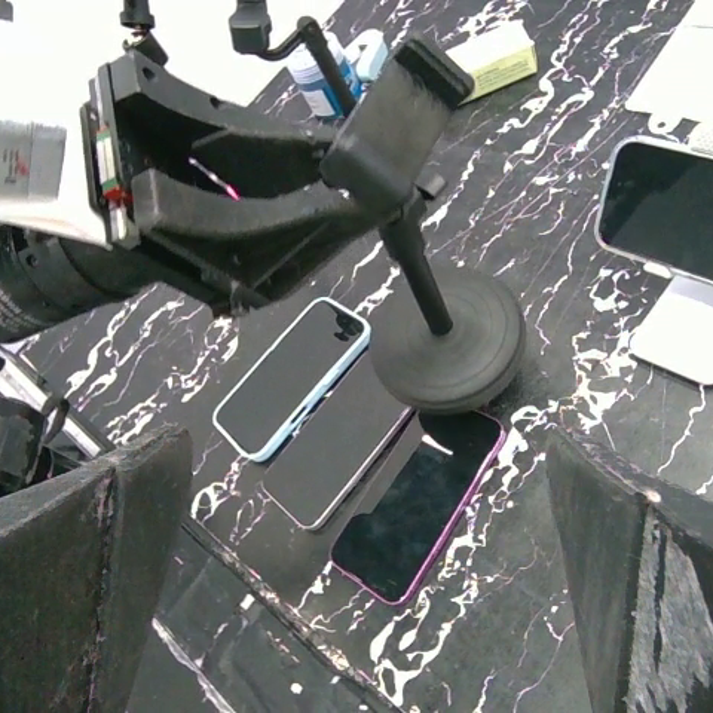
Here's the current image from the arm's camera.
If the photo were rotated a quarter turn clockwise, would the white stand at column 697, row 327 end up nearer the top or bottom?
bottom
If the camera image were mistakenly flipped horizontally, would the phone at column 265, row 407 appear to the right or left of the gripper?
right
